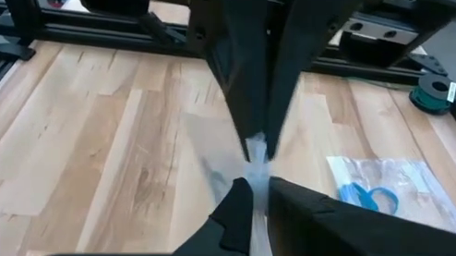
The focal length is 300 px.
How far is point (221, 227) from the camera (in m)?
0.068
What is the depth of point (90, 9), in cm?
15.8
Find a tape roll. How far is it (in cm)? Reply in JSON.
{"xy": [435, 94], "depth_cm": 48.3}
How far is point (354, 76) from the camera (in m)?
0.538
